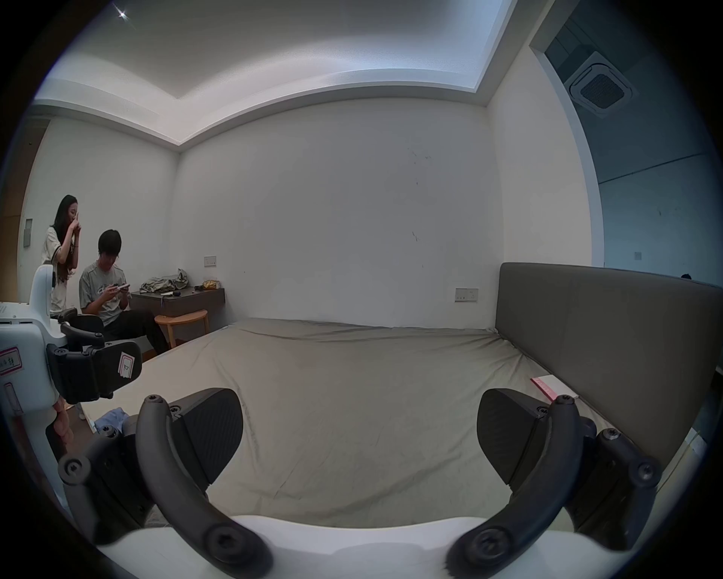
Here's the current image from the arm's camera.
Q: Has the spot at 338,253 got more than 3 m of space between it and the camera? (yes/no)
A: no
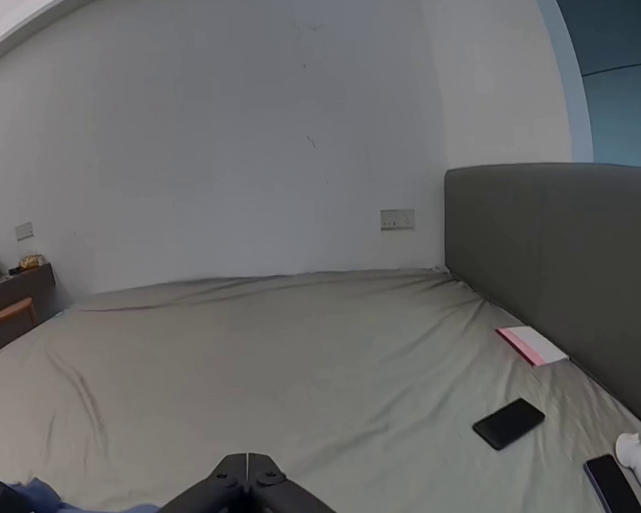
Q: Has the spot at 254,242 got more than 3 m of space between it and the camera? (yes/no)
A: no
